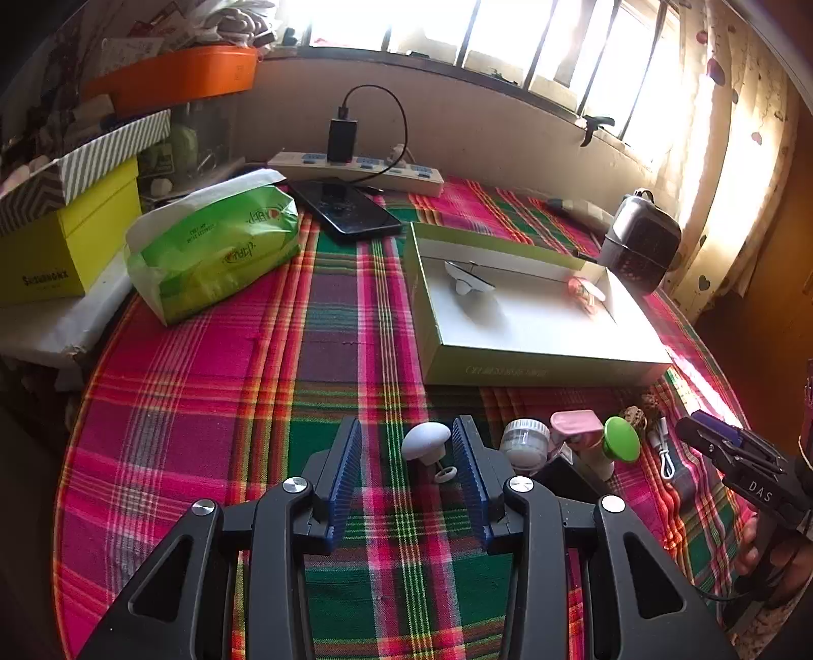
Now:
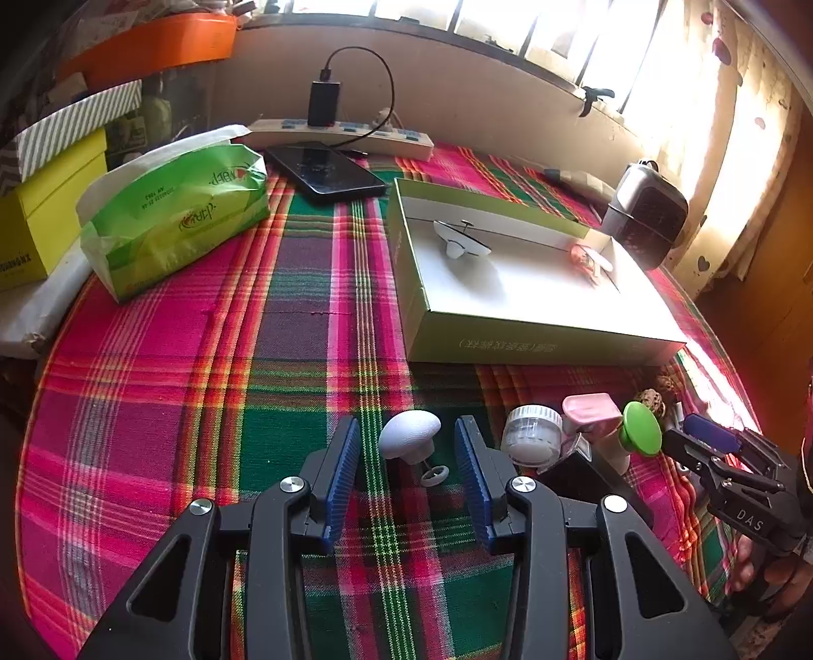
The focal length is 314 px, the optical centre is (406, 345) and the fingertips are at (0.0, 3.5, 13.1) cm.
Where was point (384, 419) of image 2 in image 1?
[405, 430]
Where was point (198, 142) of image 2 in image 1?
[239, 186]
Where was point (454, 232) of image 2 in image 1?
[462, 272]
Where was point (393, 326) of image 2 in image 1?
[411, 355]
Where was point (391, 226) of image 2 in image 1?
[408, 266]
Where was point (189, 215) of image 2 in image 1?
[231, 252]
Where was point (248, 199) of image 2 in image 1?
[283, 239]
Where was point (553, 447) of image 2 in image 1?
[541, 453]
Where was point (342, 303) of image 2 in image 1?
[368, 335]
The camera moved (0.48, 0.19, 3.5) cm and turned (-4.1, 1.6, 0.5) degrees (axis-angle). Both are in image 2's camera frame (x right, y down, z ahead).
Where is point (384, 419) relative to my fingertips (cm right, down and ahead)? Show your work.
Match in image 1: (405, 430)
Lens distortion: small
With the camera's turn undone = (405, 430) rotated by (4.1, -1.6, -0.5) degrees = (397, 406)
Shift in x = 397 - 384 = 13 px
Pixels from centre = 397 - 406 = -9 px
Depth = (focal length * move right - pixels from centre * move ahead) / shift = (314 * 0.48 - (-9) * 3.5) / 13 = (150.72 - (-31.5)) / 13 = 182.22 / 13 = 14.0 cm
Right of the camera = (x - centre x) * depth / focal length = (384 - 406) * 14.0 / 314 = -1.0 cm
Down from the camera = (y - centre y) * depth / focal length = (419 - 345) * 14.0 / 314 = 3.3 cm
Offset = (right, down, depth) - fingertips = (-1.0, 3.3, 14.0) - (0.0, 3.5, 13.1) = (-1.0, -0.2, 0.9) cm
Between the fingers? maybe
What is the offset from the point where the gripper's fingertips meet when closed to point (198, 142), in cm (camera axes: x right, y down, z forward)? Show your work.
Match in image 1: (239, 186)
Lens distortion: too large to triangulate
Depth: about 13.2 cm
Right of the camera: about -12.9 cm
Down from the camera: about -12.6 cm
Offset = (right, down, depth) - fingertips = (-12.9, -12.6, 13.2) - (0.0, 3.5, 13.1) = (-12.9, -16.1, 0.1) cm
Between the fingers? no
